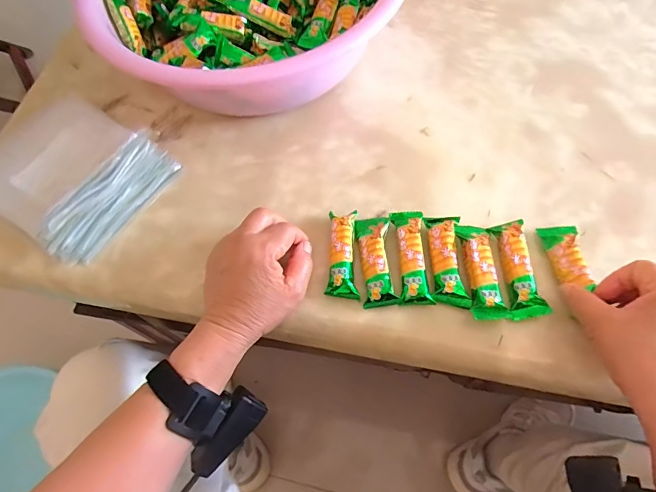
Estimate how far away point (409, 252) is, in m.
0.37
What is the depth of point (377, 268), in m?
0.38
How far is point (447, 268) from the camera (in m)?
0.37
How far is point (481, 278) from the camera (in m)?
0.36
